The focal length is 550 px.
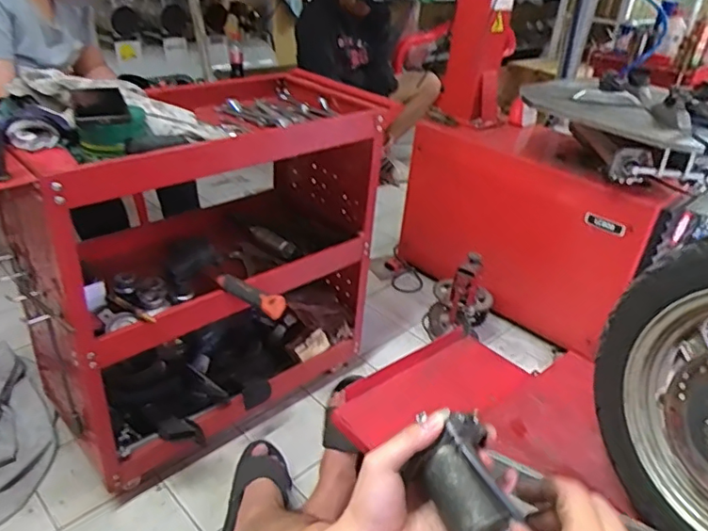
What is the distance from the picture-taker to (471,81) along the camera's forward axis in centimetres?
169.1

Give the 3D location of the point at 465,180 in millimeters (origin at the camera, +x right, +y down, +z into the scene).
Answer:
(368, -281, 1812)

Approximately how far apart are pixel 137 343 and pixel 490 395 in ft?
2.056

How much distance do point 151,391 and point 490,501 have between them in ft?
3.150

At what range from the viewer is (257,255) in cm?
125.8

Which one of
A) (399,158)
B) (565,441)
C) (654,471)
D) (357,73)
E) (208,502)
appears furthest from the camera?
(399,158)

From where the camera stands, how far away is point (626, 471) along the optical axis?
758mm

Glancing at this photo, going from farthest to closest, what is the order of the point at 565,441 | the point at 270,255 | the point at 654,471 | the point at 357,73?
the point at 357,73
the point at 270,255
the point at 565,441
the point at 654,471

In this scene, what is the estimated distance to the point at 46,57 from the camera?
150.5 cm

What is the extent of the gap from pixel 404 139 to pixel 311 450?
5.812 ft

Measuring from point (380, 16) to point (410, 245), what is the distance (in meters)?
1.015

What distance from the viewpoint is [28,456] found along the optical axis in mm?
1157

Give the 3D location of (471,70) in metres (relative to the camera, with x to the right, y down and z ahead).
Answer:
(0.363, -0.605, 1.703)

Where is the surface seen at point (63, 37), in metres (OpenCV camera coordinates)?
(-0.790, -0.621, 1.502)

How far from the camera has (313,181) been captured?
4.666ft

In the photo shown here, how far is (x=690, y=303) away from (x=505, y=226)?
45.27 inches

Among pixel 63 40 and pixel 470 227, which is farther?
pixel 470 227

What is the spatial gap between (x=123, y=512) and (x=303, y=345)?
1.677ft

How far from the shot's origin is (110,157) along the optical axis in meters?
0.849

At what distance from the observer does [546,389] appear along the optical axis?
39.57 inches

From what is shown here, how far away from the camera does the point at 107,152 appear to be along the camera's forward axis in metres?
0.846

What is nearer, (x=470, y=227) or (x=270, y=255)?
(x=270, y=255)

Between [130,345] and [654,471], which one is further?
[130,345]
